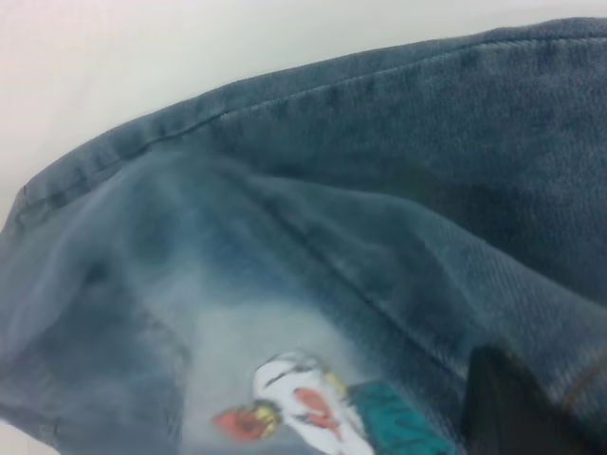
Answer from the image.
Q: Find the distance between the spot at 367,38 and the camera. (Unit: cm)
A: 26.2 centimeters
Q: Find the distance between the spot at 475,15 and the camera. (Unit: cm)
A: 23.5 centimeters
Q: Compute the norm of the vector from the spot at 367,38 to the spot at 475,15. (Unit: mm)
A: 48 millimeters
